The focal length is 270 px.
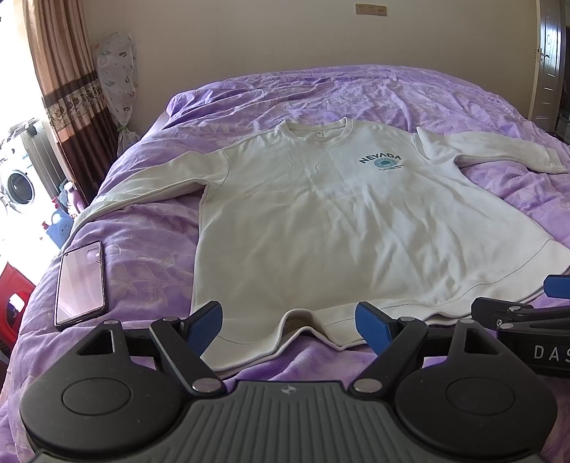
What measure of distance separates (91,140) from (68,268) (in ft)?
4.892

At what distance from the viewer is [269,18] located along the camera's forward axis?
1.492 m

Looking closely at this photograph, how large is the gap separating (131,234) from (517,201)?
583mm

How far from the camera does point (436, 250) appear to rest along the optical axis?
326 millimetres

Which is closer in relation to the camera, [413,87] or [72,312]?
[72,312]

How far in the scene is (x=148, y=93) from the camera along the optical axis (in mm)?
1711

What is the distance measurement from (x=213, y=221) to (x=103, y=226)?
176mm

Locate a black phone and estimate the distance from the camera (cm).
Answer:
[80,285], 25.4 cm

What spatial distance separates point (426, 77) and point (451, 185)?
0.901 meters

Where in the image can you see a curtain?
(67, 87)

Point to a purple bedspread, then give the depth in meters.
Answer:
(360, 91), 0.898 meters

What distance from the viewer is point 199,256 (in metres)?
0.321

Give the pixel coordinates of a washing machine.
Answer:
(15, 186)

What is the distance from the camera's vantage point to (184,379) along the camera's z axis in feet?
0.200

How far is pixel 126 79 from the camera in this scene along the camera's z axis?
150.8 centimetres

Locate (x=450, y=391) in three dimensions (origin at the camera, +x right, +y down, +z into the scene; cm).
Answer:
(4.1, 3.9, 4.9)

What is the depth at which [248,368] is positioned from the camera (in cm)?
20.4

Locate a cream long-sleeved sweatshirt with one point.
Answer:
(324, 223)

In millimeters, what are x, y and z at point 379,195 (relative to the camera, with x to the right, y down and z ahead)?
(155, -59, 428)

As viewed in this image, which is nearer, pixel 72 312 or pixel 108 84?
pixel 72 312

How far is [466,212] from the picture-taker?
359 millimetres

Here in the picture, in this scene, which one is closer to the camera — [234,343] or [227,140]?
[234,343]
